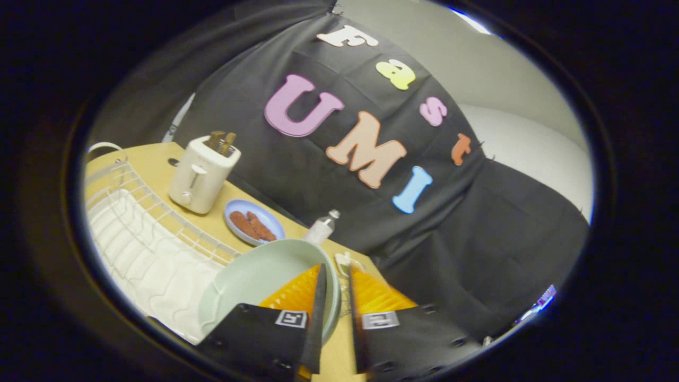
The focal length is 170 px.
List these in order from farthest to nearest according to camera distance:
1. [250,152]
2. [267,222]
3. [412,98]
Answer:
1. [412,98]
2. [250,152]
3. [267,222]

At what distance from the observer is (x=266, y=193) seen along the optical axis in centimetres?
73.0

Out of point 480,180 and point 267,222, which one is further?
point 480,180

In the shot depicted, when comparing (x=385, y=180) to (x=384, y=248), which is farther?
(x=384, y=248)

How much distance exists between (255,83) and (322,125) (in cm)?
41.9

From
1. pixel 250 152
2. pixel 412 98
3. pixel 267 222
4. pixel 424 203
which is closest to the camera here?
pixel 267 222

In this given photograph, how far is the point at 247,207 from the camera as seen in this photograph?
531 mm

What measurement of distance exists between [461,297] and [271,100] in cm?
164.9

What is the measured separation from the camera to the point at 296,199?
77.9 centimetres

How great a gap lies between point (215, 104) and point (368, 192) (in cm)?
92.5

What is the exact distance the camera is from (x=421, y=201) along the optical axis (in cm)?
99.9

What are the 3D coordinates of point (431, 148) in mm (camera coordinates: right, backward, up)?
(549, -931, 348)

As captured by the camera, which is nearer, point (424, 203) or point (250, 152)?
point (250, 152)

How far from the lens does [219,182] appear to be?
1.111ft

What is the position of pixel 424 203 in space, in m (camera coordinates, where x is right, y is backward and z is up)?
(0.514, -1.009, -0.042)

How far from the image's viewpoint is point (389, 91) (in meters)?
0.750

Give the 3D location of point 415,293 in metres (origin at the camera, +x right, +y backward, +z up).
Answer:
(0.491, -0.921, -0.732)

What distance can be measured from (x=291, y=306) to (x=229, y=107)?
2.834 ft

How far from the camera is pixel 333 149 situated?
0.759 metres

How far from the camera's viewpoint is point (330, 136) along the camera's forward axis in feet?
2.413

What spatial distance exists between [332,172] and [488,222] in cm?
117.4

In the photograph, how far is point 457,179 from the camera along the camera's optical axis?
1077mm

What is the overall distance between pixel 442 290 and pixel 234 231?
1.193 metres
